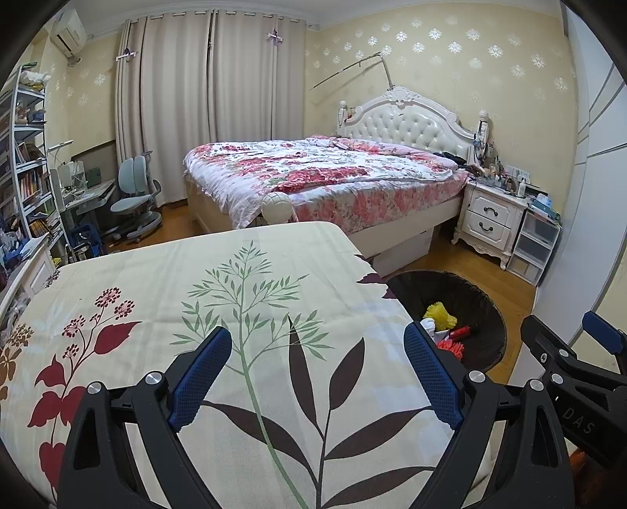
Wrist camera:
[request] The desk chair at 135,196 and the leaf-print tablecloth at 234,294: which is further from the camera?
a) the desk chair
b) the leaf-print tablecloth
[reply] a) the desk chair
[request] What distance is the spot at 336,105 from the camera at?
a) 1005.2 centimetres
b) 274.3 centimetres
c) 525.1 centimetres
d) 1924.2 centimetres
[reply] b) 274.3 centimetres
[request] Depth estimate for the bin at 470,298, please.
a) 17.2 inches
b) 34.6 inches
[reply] a) 17.2 inches
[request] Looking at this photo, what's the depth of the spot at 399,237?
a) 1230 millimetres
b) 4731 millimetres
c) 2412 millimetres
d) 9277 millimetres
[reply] a) 1230 millimetres
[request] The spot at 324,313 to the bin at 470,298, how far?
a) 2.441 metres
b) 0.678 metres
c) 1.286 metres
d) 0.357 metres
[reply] d) 0.357 metres
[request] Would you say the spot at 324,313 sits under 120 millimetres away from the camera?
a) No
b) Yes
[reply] a) No
